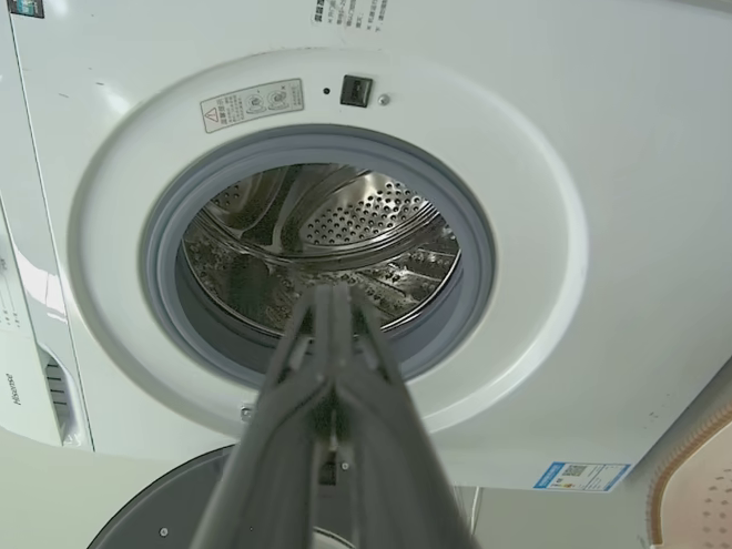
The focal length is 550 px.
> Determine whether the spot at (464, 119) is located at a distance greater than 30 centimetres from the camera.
yes
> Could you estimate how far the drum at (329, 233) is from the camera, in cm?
Around 95.3 centimetres.
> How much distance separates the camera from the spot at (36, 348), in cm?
It's roughly 55.3 centimetres from the lens.
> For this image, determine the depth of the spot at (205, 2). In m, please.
The camera is 0.352 metres from the spot at (205, 2).
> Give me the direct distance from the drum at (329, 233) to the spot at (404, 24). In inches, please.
Estimated: 23.5 inches.
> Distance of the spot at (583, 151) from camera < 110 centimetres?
yes
